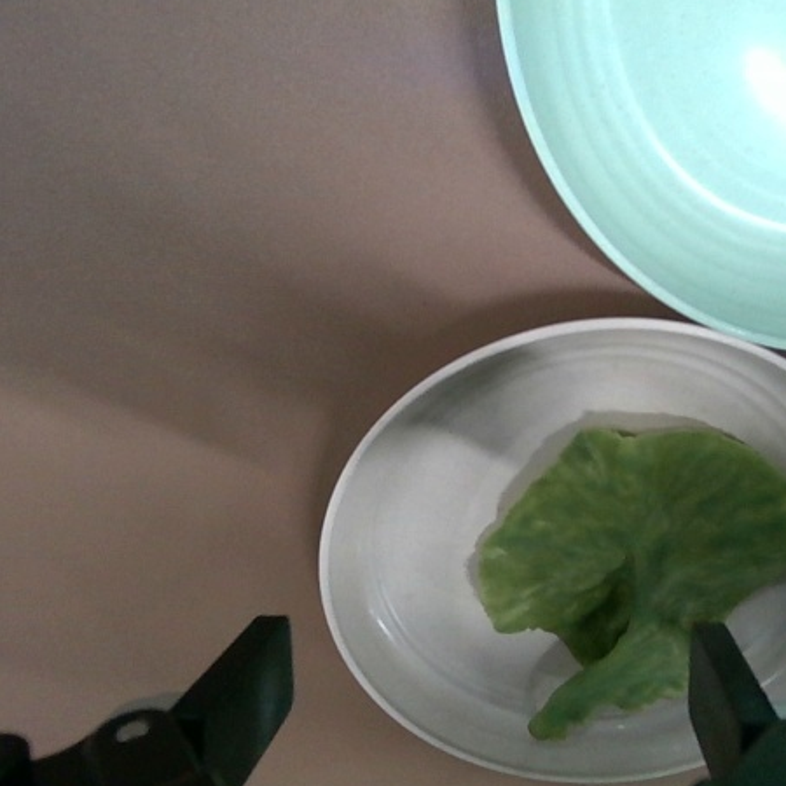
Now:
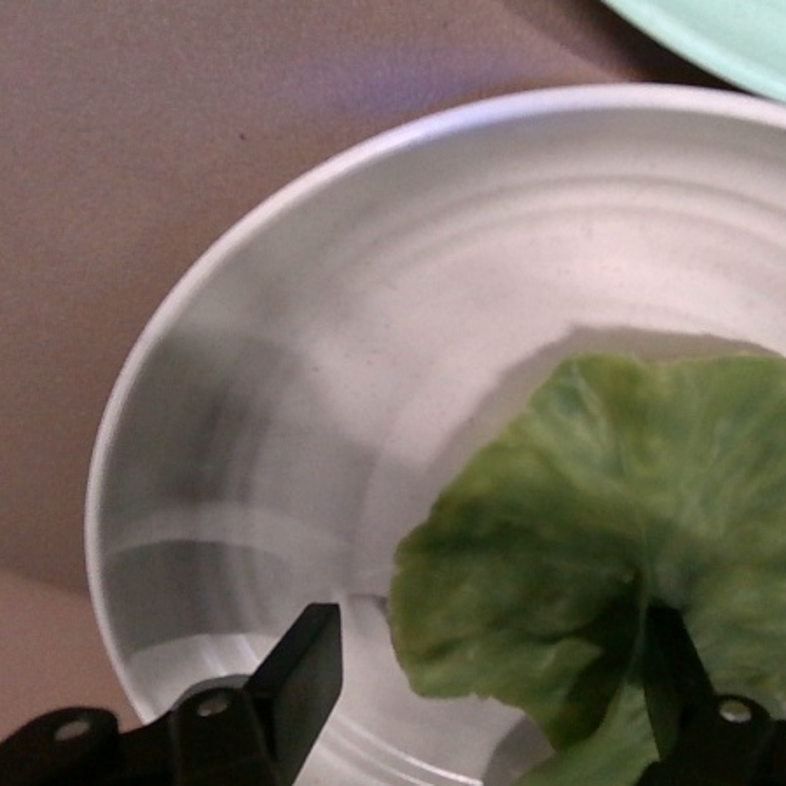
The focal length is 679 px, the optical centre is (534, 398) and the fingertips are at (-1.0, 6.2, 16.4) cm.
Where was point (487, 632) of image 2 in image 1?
[537, 592]
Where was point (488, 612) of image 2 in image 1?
[537, 580]
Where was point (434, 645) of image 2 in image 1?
[506, 601]
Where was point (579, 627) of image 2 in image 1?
[592, 587]
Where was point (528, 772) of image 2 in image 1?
[565, 682]
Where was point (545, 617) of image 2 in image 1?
[572, 582]
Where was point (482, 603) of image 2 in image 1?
[534, 575]
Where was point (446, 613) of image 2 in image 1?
[512, 582]
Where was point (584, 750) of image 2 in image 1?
[600, 665]
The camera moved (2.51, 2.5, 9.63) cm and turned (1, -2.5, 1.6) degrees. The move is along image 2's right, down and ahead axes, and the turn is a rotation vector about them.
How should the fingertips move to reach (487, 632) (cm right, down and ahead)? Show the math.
In image 1: (537, 592)
Lens distortion: small
With the camera's turn undone = (537, 592) rotated by (-1, 2.5, -1.6) degrees = (572, 605)
Parallax in x = 572 - 487 = 85 px
Pixels from centre = 572 - 534 = 38 px
Depth = (focal length * move right - pixels from centre * move ahead) / parallax = (679 * 2.51 - 38 * 9.63) / 85 = (1704.29 - 365.94) / 85 = 1338.35 / 85 = 15.7 cm
Right of the camera = (x - centre x) * depth / focal length = (487 - 534) * 15.7 / 679 = -1.1 cm
Down from the camera = (y - centre y) * depth / focal length = (632 - 398) * 15.7 / 679 = 5.4 cm
From the fingertips = (right, down, depth) - fingertips = (-1.1, 5.4, 15.7) - (-1.0, 6.2, 16.4) = (-0.1, -0.8, -0.7) cm
Would the fingertips close on that exact spot? yes
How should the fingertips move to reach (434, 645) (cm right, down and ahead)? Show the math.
In image 1: (506, 601)
Lens distortion: small
With the camera's turn undone = (506, 601) rotated by (-1, 2.5, -1.6) degrees = (541, 614)
Parallax in x = 541 - 434 = 107 px
Pixels from centre = 541 - 534 = 7 px
Depth = (focal length * move right - pixels from centre * move ahead) / parallax = (679 * 2.51 - 7 * 9.63) / 107 = (1704.29 - 67.41) / 107 = 1636.88 / 107 = 15.3 cm
Right of the camera = (x - centre x) * depth / focal length = (434 - 534) * 15.3 / 679 = -2.3 cm
Down from the camera = (y - centre y) * depth / focal length = (645 - 398) * 15.3 / 679 = 5.6 cm
From the fingertips = (right, down, depth) - fingertips = (-2.3, 5.6, 15.3) - (-1.0, 6.2, 16.4) = (-1.3, -0.6, -1.1) cm
Would the fingertips close on that exact spot? yes
